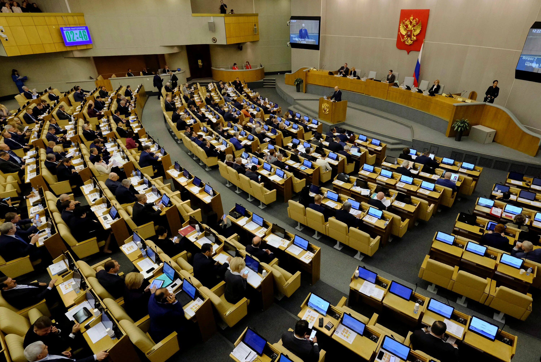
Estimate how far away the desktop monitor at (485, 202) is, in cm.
679.7
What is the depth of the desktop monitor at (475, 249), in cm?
545.3
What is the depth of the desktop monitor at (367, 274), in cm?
489.8
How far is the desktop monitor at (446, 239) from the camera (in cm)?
576.2
